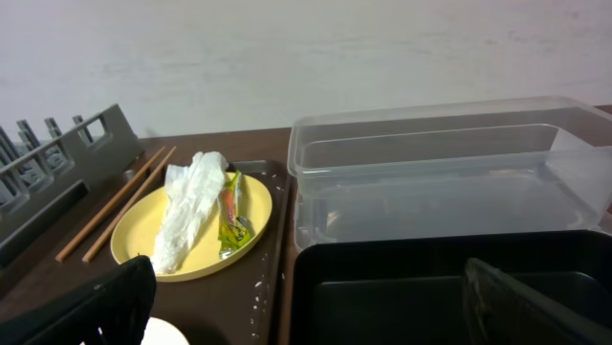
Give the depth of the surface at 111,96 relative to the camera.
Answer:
Maybe 0.614 meters.
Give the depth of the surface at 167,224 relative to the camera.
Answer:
Maybe 0.355 meters.
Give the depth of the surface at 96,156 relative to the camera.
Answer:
Maybe 0.481 meters.
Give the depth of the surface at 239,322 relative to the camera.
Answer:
Maybe 0.264 meters.
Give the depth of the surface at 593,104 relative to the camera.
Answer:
Maybe 0.560 meters.
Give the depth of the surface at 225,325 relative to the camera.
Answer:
Maybe 0.263 meters.
